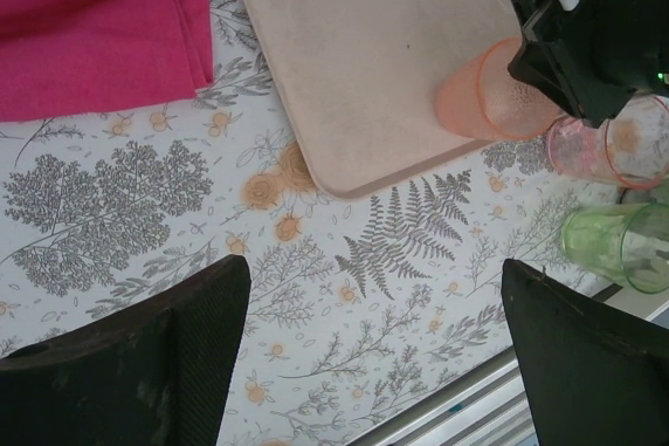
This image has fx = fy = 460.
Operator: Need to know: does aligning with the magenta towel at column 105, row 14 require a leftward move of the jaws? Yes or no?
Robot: yes
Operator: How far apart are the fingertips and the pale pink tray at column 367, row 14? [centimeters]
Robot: 32.0
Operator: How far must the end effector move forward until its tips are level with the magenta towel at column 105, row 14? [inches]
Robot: 9.1
